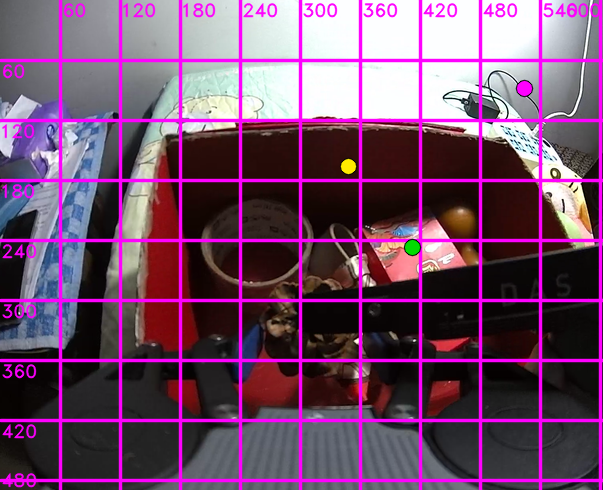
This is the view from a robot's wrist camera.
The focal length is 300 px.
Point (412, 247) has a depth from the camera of 0.254 meters.
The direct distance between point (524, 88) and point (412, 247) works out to 0.771 meters.
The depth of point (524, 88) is 0.589 meters.
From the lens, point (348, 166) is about 0.232 meters away.
